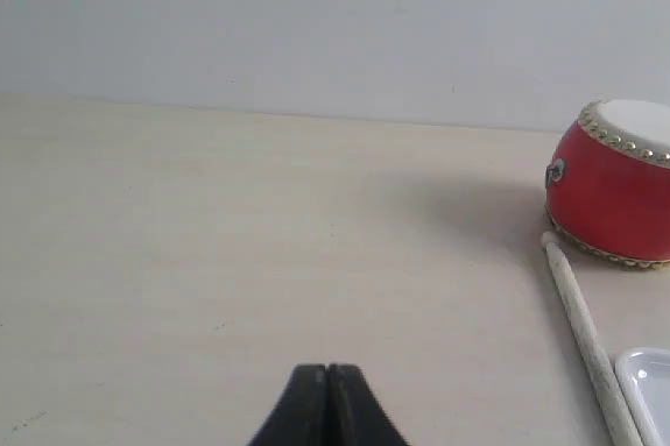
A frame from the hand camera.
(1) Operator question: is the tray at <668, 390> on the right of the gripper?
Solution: Yes
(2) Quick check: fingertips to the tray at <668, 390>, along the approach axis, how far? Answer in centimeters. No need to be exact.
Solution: 21 cm
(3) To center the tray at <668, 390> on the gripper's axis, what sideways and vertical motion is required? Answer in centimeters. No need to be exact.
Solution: Right by 21 cm, then down by 14 cm
